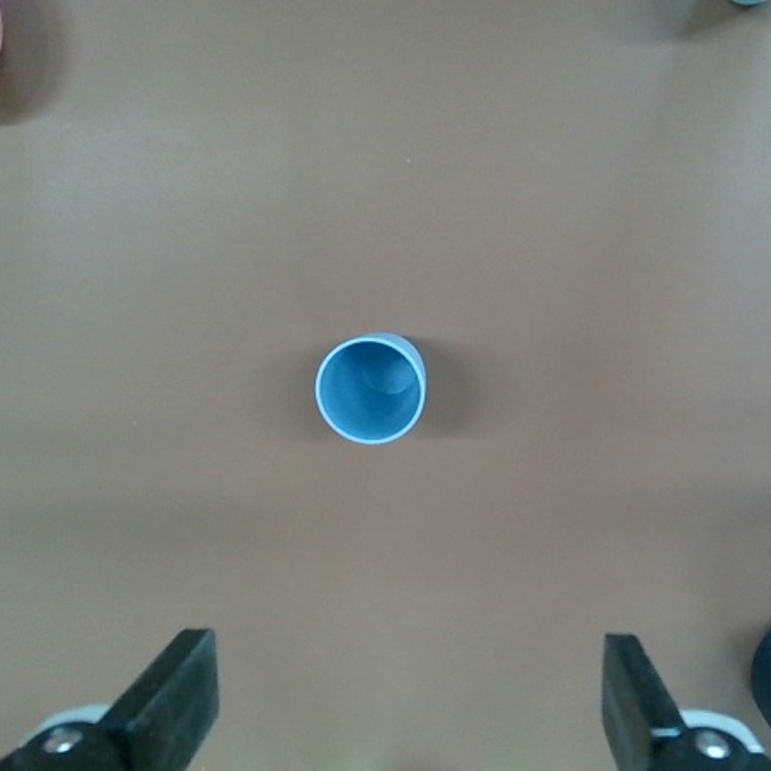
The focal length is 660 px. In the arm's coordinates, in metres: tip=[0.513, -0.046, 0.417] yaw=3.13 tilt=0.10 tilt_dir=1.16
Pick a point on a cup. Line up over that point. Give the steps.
Cup: pixel (371, 381)
Spot straight below the gripper: (461, 377)
Offset right in the picture ≈ -0.079 m
Offset up in the picture ≈ -0.002 m
Picture right, in the arm's axes = (cos(yaw), sin(yaw)) = (cos(3.13), sin(3.13)) = (-1.000, 0.012)
Picture up, in the arm's axes = (-sin(yaw), cos(yaw)) = (-0.012, -1.000)
Move = offset right × picture right + offset up × picture up = -0.079 × (-1.000, 0.012) + (-0.002) × (-0.012, -1.000) = (0.079, 0.001) m
Goal = tip + move = (0.513, -0.046) + (0.079, 0.001) = (0.592, -0.045) m
Length of the move = √(0.079² + 0.001²) = 0.079 m
Lined up to begin with (within 0.02 m)? 0.079 ≥ 0.02, so no
